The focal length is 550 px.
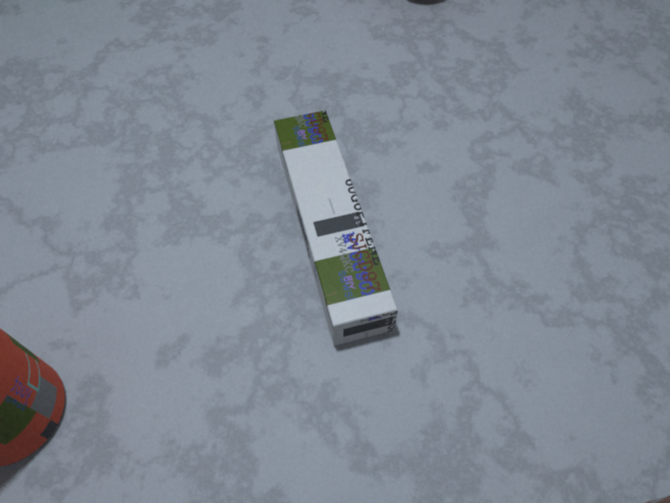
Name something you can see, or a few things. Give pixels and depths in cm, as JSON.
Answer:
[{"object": "box", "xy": [334, 230], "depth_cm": 41.7}]

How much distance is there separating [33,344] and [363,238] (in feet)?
0.846

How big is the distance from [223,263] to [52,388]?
0.149m

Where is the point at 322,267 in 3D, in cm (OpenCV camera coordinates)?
(-0.9, 1.1, 40.1)

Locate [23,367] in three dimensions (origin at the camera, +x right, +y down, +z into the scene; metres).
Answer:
(-0.189, 0.070, 0.336)

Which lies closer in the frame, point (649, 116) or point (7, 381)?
point (7, 381)

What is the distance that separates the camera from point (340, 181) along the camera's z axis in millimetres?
441

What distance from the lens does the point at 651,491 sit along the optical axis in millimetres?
354

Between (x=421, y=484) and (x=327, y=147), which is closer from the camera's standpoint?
(x=421, y=484)

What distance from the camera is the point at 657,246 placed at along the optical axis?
44.9 cm

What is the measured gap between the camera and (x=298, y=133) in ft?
1.537

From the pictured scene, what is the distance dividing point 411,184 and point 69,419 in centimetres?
32.3

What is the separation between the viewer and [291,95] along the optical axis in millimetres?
544

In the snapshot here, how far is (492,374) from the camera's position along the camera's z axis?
1.297 feet

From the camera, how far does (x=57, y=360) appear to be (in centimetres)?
40.5

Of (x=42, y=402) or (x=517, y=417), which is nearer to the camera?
(x=42, y=402)

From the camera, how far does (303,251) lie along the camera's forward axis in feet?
1.479

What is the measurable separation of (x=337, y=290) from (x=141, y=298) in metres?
0.158
